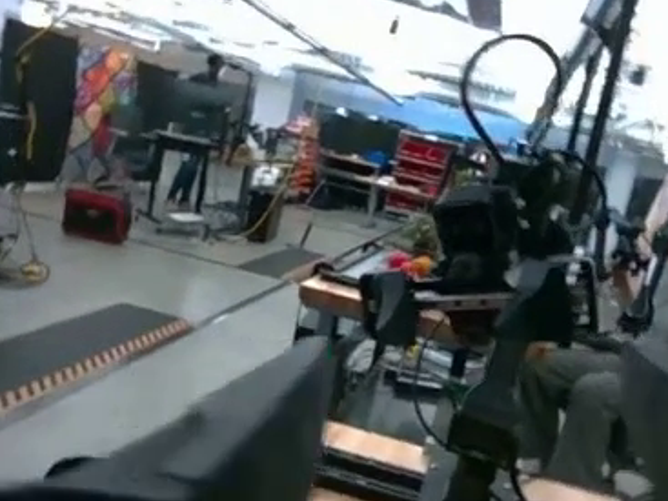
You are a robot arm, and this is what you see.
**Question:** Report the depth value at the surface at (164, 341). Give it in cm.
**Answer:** 339.2 cm

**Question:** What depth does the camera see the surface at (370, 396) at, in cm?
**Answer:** 271.9 cm

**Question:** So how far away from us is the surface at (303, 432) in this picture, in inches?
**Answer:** 3.5 in

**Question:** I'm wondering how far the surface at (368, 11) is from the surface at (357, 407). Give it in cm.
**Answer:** 389.6 cm

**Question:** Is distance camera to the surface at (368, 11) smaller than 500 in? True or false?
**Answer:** true

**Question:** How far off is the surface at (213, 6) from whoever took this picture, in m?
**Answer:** 5.435 m

